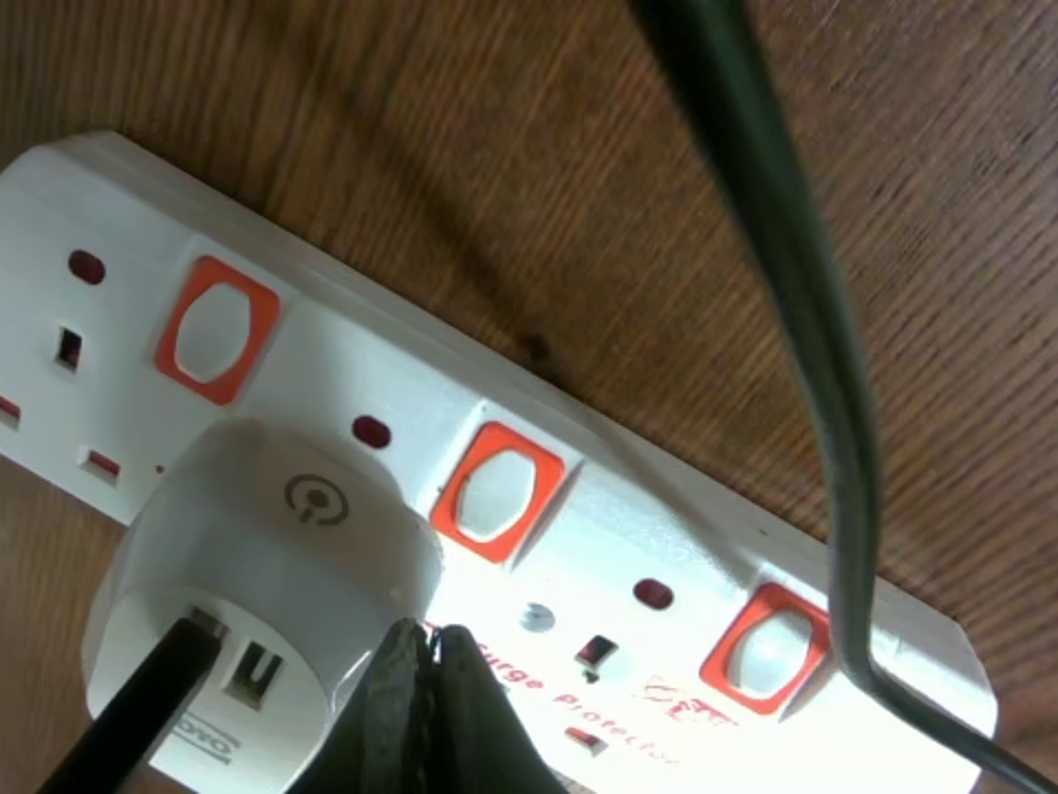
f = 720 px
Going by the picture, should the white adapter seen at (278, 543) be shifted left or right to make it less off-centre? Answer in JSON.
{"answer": "right"}
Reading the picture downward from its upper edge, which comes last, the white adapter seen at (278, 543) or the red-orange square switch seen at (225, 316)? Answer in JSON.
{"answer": "the white adapter"}
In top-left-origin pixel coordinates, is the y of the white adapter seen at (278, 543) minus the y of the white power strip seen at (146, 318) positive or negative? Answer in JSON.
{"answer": "positive"}
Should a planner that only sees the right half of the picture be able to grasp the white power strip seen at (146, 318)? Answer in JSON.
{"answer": "no"}
